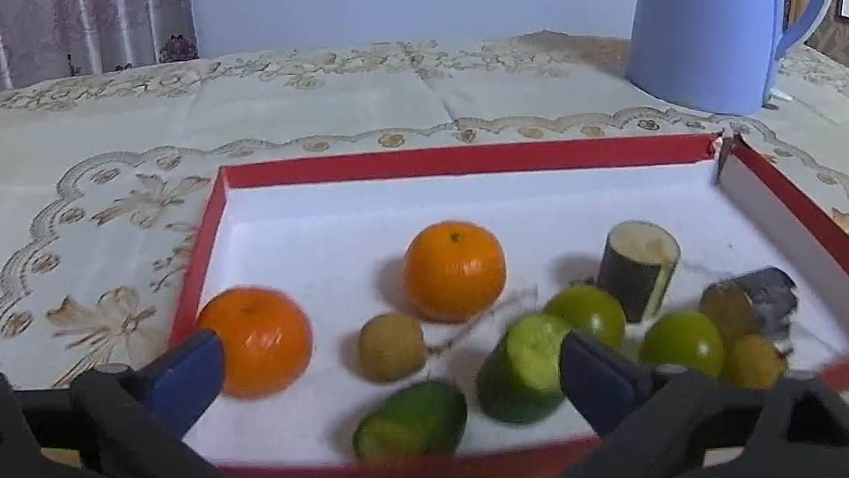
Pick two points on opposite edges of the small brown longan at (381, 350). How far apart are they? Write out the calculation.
Physical size ≈ 2.8 cm
Edge pixels: (354, 360), (423, 336)
Size in pixels = sqrt((423 - 354)^2 + (360 - 336)^2) = 73 px
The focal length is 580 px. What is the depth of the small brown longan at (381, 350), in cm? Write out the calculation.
Distance from the camera = focal length * physical size / size in pixels = 580 * 2.8 / 73 = 22.2 cm
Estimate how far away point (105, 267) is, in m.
0.281
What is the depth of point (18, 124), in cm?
45.9
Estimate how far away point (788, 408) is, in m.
0.071
